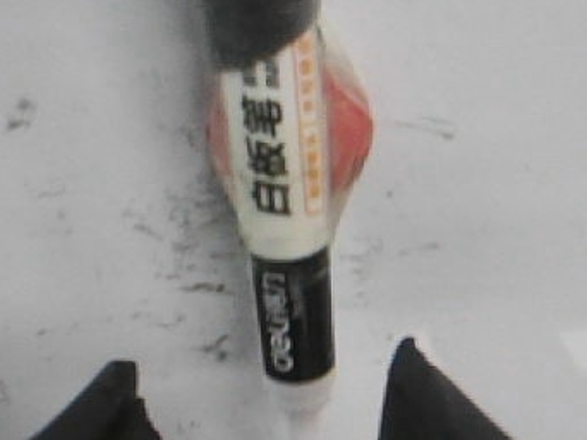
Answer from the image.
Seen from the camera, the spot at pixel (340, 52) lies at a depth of 149 millimetres.
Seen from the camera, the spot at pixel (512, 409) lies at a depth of 196 millimetres.
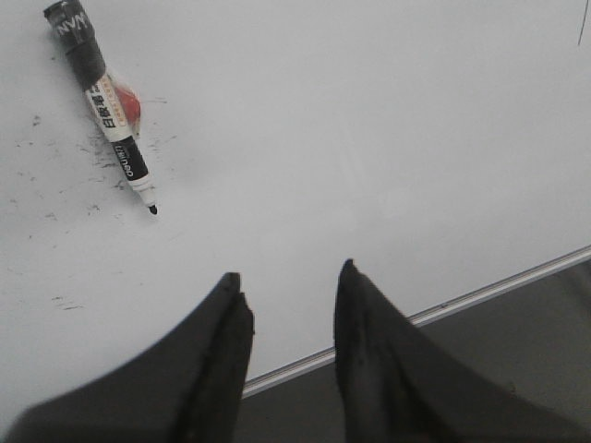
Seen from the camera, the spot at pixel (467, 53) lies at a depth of 348 millimetres.
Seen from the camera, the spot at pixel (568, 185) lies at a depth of 430 millimetres.
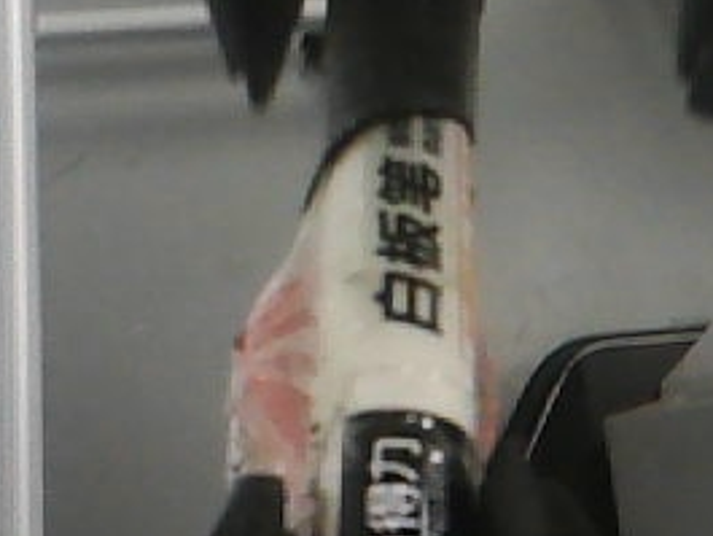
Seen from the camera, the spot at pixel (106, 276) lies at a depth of 1174 millimetres.
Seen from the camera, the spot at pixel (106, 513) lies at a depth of 1112 millimetres.
